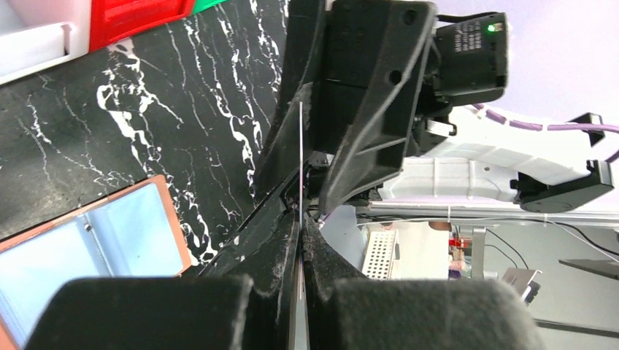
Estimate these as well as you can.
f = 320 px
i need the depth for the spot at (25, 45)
18.1 cm.
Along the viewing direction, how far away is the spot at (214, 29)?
38.5 cm.
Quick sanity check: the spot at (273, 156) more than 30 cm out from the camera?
No.
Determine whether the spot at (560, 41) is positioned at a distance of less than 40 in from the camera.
Yes.
